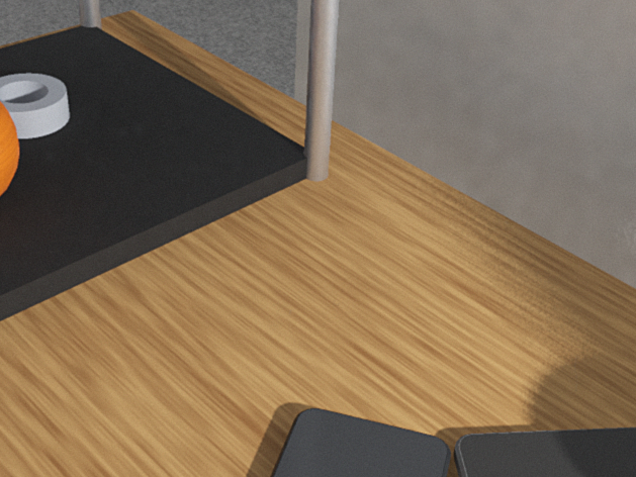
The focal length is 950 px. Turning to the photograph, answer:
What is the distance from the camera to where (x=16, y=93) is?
63.7cm

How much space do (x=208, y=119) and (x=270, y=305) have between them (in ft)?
0.597

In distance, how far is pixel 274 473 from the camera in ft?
1.342

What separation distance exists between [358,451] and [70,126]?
0.321 meters

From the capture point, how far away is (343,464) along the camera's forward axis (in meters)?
0.414

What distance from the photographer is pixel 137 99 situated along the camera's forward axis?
0.661m

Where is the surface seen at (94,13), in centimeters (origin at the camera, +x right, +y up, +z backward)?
(-17.6, 17.7, -75.0)

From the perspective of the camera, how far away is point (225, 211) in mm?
577

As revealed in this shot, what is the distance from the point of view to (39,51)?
71.6 cm

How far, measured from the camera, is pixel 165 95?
0.668 meters

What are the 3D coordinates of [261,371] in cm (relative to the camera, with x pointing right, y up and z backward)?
(-2.8, -6.6, -47.1)

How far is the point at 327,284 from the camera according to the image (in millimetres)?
530

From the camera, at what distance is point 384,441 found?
426 millimetres

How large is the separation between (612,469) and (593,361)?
81 mm

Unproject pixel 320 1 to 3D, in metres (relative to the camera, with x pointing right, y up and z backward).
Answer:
(0.001, 0.137, -0.546)
